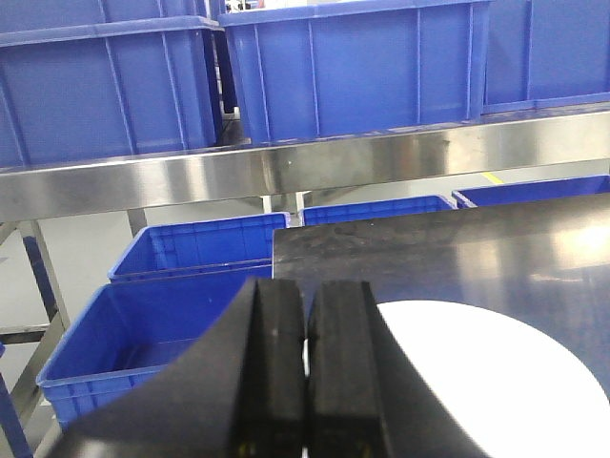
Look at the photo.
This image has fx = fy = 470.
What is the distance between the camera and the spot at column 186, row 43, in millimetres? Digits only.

569

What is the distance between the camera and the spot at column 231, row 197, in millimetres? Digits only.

582

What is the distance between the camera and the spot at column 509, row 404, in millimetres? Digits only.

278

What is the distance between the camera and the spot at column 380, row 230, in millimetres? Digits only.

557

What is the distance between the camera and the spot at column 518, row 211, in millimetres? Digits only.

569

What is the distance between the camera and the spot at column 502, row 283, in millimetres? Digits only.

425

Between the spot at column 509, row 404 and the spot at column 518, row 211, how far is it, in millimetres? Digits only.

344

